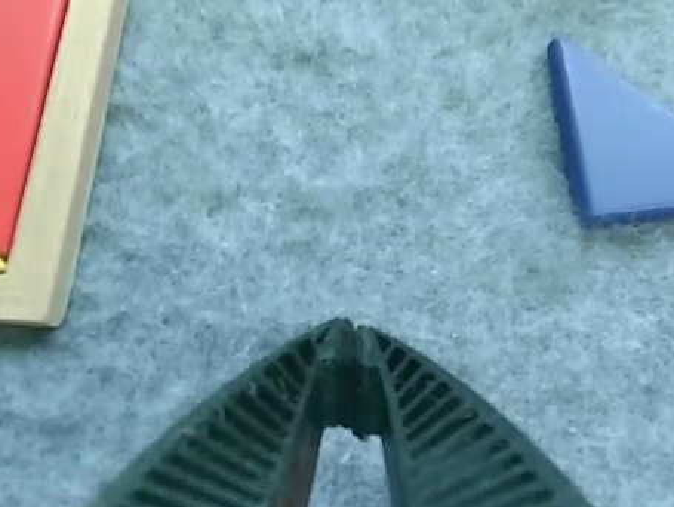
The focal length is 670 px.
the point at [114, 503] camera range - 87 millimeters
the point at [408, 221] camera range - 154 millimeters
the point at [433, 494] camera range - 86 millimeters
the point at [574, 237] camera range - 152 millimeters
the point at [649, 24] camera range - 164 millimeters
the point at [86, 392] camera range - 147 millimeters
